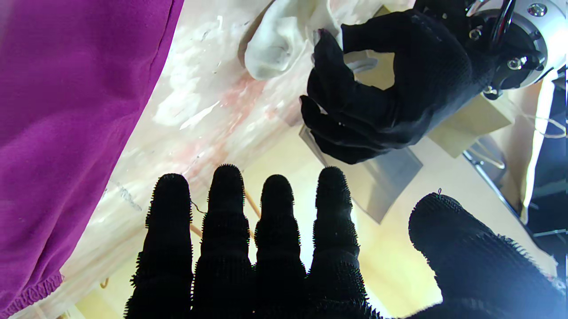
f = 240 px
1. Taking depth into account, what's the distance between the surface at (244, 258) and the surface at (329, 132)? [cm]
14.1cm
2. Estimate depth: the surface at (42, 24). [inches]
3.2in
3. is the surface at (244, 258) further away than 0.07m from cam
Yes
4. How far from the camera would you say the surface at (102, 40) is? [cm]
10.1cm
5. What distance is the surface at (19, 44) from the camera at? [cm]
8.2cm
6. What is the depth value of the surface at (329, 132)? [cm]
20.6cm
